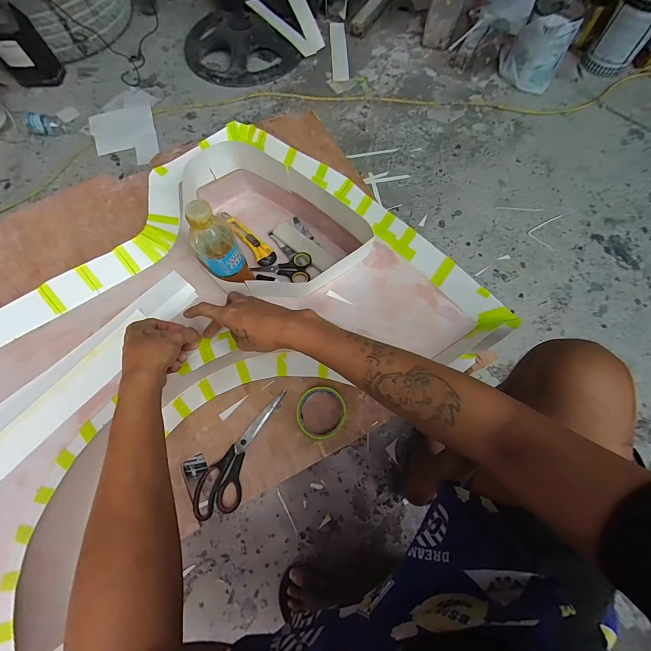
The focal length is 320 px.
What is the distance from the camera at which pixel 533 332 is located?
2.818ft

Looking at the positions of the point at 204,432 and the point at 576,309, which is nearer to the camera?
the point at 204,432

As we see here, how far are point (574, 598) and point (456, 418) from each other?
0.238 m

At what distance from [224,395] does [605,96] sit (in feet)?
5.531

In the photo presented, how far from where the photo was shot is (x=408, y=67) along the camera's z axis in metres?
1.265

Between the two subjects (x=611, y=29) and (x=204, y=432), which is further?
(x=611, y=29)

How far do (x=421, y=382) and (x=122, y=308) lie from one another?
471mm

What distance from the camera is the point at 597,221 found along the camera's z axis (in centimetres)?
96.5

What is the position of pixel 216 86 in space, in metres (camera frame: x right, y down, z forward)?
(-0.426, -0.929, 1.228)

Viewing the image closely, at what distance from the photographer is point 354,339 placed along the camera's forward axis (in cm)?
35.1

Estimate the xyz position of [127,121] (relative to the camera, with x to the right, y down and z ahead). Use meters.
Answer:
(-0.730, -0.752, 1.160)

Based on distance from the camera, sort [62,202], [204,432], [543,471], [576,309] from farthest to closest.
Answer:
[576,309]
[62,202]
[204,432]
[543,471]

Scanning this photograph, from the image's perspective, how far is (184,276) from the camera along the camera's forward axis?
52.1 cm

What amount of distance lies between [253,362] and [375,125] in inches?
39.92

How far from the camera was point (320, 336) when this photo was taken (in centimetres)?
35.5

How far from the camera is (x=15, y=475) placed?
1.356ft

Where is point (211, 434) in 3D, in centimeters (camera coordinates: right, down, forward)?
(-20.3, 19.4, 56.4)

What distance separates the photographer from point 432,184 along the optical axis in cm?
104.5

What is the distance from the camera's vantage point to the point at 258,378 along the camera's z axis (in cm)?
59.3

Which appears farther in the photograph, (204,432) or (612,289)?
(612,289)

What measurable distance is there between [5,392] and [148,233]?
313 mm

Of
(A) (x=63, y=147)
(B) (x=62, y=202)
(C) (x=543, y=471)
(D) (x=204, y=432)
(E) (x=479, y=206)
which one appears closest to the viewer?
(C) (x=543, y=471)

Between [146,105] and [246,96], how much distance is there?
37.6 centimetres
